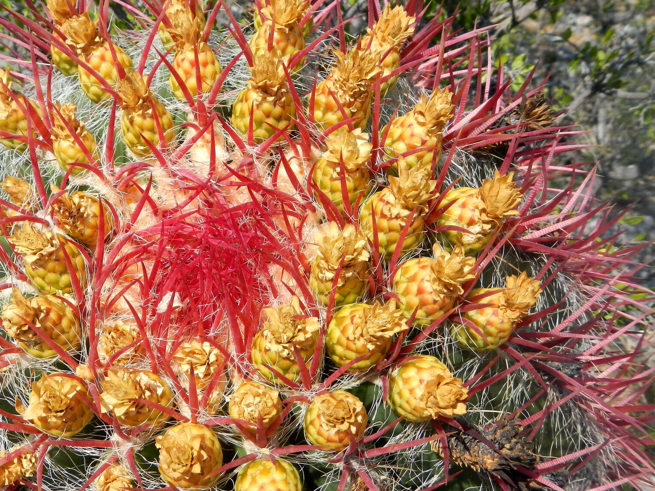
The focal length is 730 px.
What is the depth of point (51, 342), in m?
0.296
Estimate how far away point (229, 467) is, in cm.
28.2
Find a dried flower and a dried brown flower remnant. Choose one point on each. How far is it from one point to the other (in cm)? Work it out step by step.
Dried flower: pixel (189, 456), depth ≈ 27.1 cm
Dried brown flower remnant: pixel (487, 454), depth ≈ 29.1 cm
Difference in the image plane ≈ 11.8 cm
Depth difference = 29.1 - 27.1 = 2.0 cm
Total distance = √(difference in the image plane² + depth difference²) = √(11.8² + 2.0²) = 12.0 cm
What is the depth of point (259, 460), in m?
0.288
